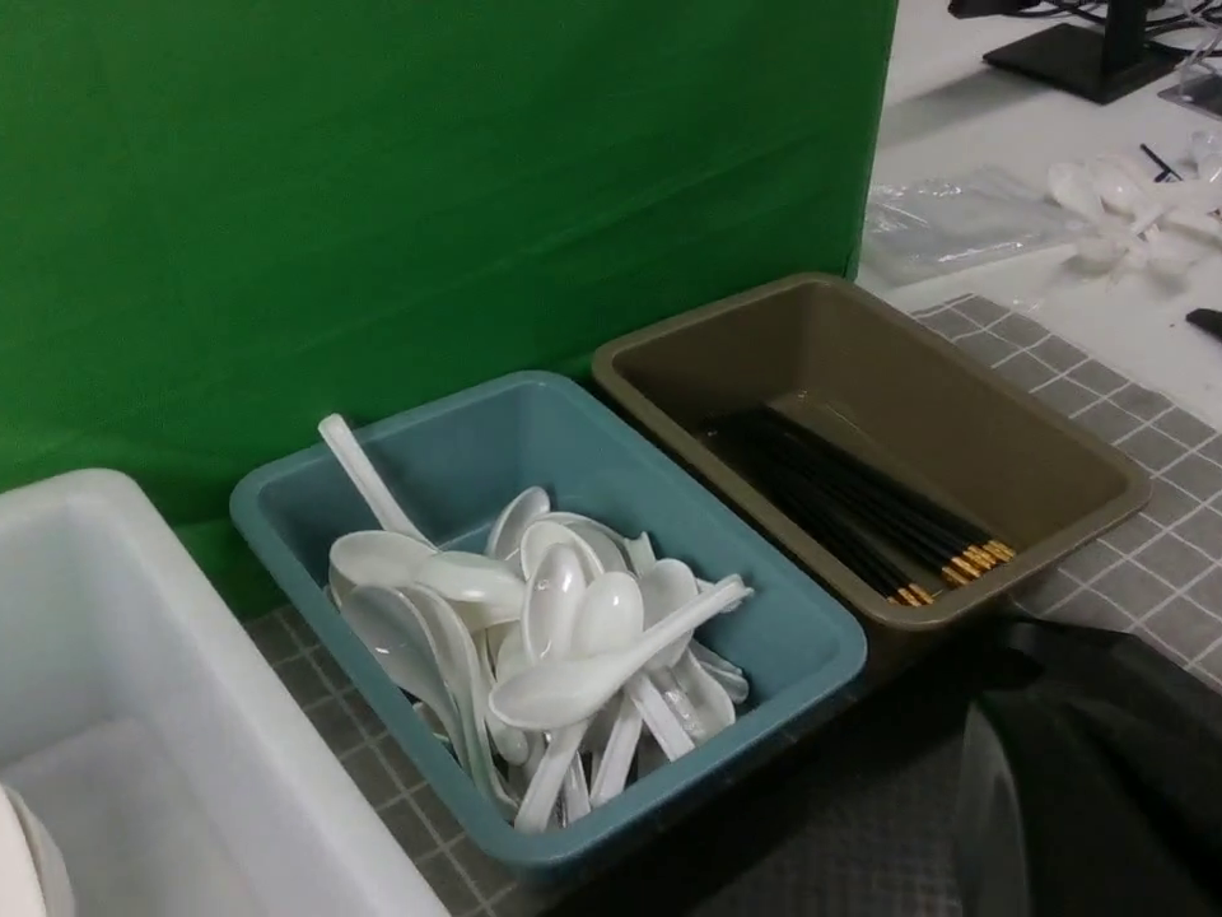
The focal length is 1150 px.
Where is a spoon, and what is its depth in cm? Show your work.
Position in the image: (336, 431)
Edges: (324, 419), (405, 534)
Apparent size = sqrt((405 - 324)^2 + (534 - 419)^2) = 141 px
Actual size: about 8.1 cm
Depth = focal length * actual size / apparent size = 1150 * 8.1 / 141 = 66.1 cm
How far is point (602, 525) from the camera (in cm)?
69.8
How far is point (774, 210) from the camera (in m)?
0.803
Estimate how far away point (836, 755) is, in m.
0.626
